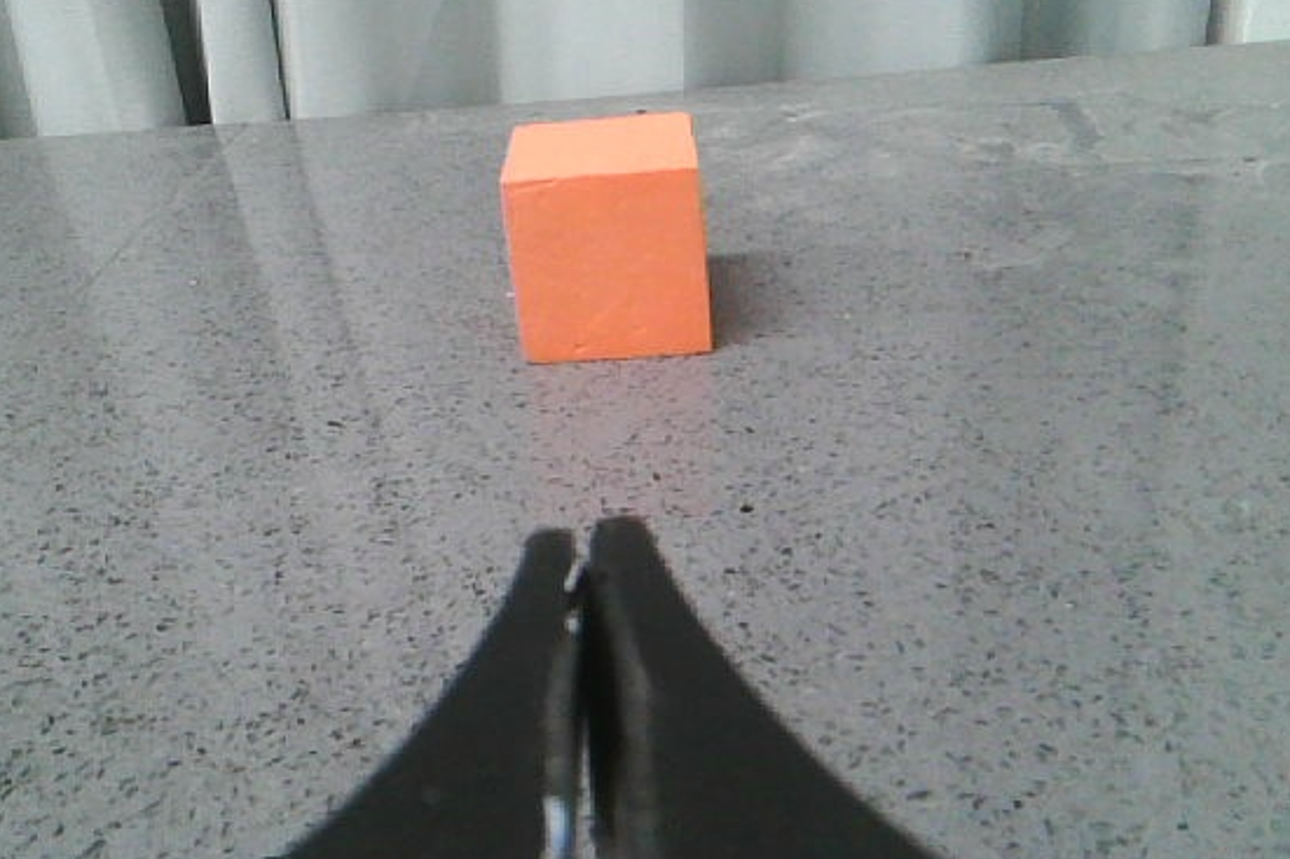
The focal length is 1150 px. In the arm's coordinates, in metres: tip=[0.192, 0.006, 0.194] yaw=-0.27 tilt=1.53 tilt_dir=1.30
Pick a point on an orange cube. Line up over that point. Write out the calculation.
Orange cube: pixel (607, 237)
Going straight down, the gripper lands: below the picture
Gap right in the picture ≈ -0.002 m
Gap up in the picture ≈ 0.229 m
Picture right, in the arm's axes = (cos(yaw), sin(yaw)) = (cos(-0.27), sin(-0.27)) = (0.964, -0.267)
Picture up, in the arm's axes = (-sin(yaw), cos(yaw)) = (0.267, 0.964)
Move = gap right * picture right + gap up * picture up = -0.002 * (0.964, -0.267) + 0.229 * (0.267, 0.964) = (0.059, 0.221) m
Target = tip + move = (0.192, 0.006) + (0.059, 0.221) = (0.251, 0.227) m
Distance to move = sqrt(0.059^2 + 0.221^2) = 0.229 m
Already lined up (within 0.02 m)? 0.229 >= 0.02, so no
